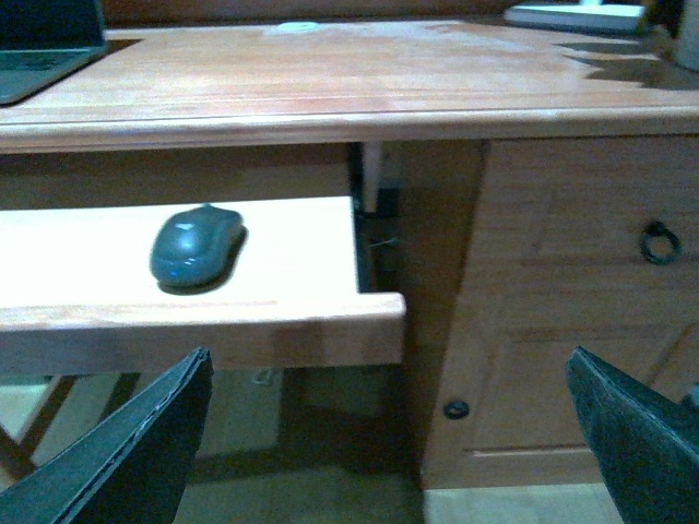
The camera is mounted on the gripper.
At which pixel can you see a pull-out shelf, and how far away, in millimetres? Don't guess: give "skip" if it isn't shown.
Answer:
(x=285, y=317), 255mm
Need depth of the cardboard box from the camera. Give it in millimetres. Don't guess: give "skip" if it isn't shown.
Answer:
skip
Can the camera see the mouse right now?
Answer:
yes
